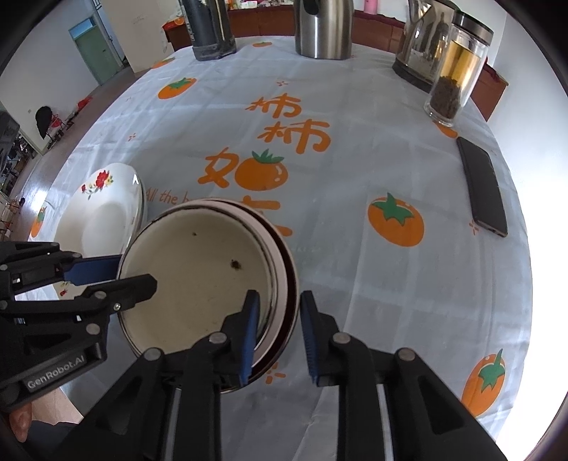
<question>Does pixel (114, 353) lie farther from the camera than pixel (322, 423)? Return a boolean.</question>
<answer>True</answer>
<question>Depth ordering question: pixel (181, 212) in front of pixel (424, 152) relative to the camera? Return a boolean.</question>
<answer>True</answer>
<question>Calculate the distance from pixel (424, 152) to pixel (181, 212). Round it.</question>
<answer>Approximately 11 inches.</answer>
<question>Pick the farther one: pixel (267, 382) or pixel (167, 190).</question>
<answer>Pixel (167, 190).</answer>
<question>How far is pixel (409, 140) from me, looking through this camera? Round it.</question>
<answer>Approximately 9 inches.</answer>
